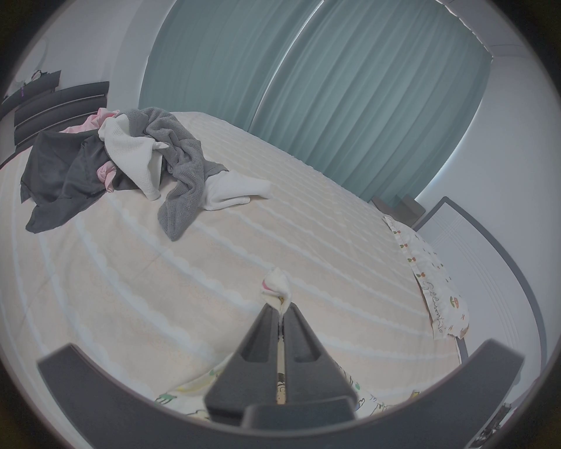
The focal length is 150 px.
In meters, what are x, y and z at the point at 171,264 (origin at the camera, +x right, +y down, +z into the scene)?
(-0.147, 0.053, 0.176)

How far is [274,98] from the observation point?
1.00 m

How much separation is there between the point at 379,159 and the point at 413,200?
515 mm

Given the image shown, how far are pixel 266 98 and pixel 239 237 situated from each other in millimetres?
1276

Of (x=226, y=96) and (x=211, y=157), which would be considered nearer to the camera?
(x=211, y=157)

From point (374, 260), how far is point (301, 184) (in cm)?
40.7

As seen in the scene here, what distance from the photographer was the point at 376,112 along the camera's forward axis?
89.0 cm

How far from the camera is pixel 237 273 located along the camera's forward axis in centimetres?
21.5

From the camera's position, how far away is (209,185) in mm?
292

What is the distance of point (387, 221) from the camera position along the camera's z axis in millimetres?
807

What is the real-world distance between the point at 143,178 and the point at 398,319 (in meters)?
0.63

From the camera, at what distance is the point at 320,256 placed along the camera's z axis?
33.0 cm

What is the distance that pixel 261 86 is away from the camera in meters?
0.95

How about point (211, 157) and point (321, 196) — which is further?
point (321, 196)

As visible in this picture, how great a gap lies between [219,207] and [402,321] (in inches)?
20.65

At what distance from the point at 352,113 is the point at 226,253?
1.32m

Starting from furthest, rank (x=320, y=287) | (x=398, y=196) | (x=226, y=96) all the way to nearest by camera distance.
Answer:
(x=398, y=196) > (x=226, y=96) > (x=320, y=287)

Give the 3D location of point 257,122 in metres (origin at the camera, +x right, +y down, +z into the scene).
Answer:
(-0.184, -0.863, 1.133)

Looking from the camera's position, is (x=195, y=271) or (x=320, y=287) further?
(x=320, y=287)

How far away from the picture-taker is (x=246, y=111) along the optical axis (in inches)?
42.64

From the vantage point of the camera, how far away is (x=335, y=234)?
43.7 centimetres

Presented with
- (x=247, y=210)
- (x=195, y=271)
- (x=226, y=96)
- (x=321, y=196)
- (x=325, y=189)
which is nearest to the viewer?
(x=195, y=271)

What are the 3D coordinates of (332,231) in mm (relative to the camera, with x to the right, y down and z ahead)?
(159, 19, 441)
